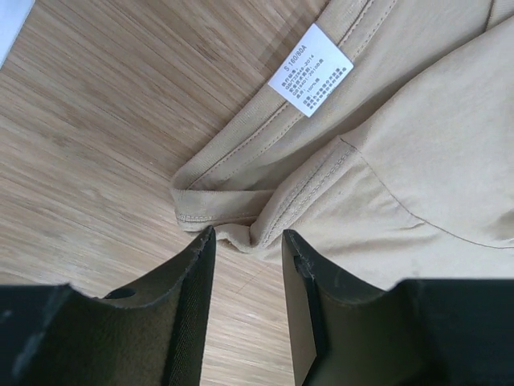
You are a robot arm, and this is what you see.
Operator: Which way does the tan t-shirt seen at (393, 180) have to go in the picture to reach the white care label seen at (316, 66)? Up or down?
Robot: up
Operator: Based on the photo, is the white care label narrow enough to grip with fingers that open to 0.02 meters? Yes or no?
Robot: no
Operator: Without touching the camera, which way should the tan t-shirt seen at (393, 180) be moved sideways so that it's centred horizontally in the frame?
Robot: left
